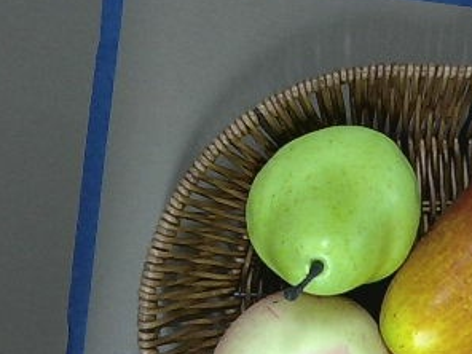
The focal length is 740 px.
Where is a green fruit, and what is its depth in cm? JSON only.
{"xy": [332, 206], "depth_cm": 28.5}
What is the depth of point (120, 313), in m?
0.366
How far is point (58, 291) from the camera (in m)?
0.365
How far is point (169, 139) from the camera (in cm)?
36.2
